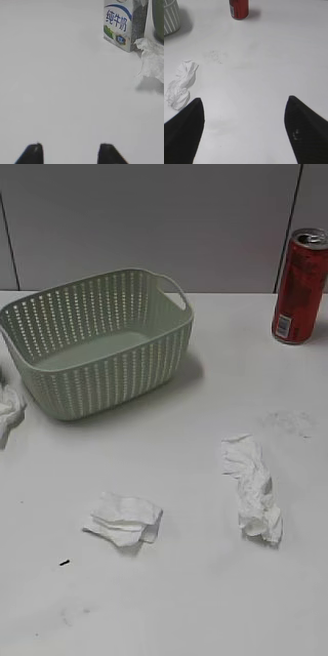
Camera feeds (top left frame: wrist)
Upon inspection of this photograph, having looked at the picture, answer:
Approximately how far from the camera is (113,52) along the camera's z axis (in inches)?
21.34

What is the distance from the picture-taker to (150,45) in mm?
516

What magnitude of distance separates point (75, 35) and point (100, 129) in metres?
0.22

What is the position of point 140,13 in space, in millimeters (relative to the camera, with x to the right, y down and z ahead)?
(95, -111, 500)

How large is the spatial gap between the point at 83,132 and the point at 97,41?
0.20m

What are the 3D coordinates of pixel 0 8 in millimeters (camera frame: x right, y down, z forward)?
(-179, -160, 660)

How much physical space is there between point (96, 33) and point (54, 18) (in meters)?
0.10

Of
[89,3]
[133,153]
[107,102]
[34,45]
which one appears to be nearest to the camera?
[133,153]

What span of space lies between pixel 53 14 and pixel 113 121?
0.30m

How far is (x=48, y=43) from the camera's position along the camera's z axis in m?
0.57

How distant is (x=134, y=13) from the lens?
488 millimetres

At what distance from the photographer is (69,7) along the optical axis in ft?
2.14

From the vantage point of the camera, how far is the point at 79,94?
0.47m

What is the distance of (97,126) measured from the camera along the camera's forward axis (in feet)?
1.42

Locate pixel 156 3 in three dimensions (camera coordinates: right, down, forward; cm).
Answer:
(12.0, -12.7, 50.5)

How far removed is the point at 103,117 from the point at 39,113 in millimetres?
96

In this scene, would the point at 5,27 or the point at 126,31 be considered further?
the point at 5,27

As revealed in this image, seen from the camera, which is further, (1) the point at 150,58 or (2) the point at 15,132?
(1) the point at 150,58

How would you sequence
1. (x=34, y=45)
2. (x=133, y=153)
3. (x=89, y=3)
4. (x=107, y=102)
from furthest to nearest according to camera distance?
1. (x=89, y=3)
2. (x=34, y=45)
3. (x=107, y=102)
4. (x=133, y=153)

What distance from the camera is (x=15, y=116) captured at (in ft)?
1.48

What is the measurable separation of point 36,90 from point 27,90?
14 mm

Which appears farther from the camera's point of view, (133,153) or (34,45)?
(34,45)

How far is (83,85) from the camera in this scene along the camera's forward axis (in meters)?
0.49
